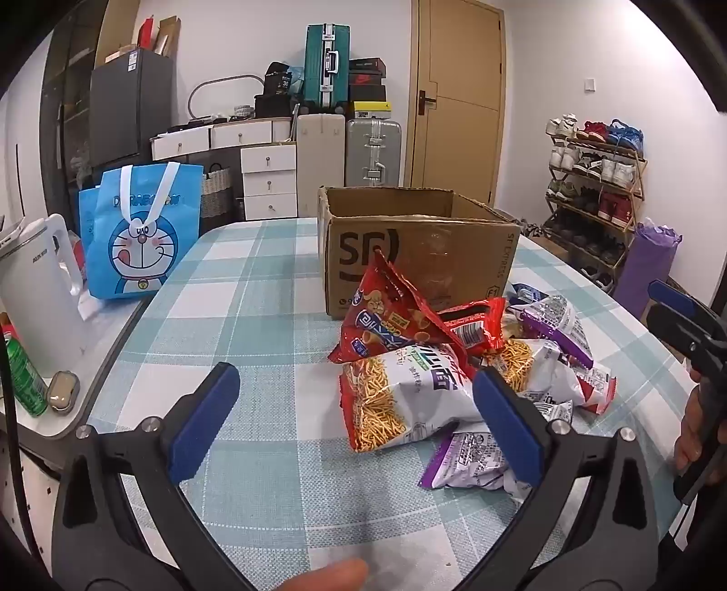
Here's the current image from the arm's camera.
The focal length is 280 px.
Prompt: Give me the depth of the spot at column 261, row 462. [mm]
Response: Its depth is about 197 mm.

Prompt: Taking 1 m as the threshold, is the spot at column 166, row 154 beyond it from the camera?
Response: yep

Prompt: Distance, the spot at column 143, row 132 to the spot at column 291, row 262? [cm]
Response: Around 220.8 cm.

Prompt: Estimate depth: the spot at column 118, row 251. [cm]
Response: Around 49.0 cm.

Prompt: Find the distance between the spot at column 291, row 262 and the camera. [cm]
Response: The depth is 53.1 cm.

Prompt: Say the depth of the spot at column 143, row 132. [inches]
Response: Depth: 59.7 in.

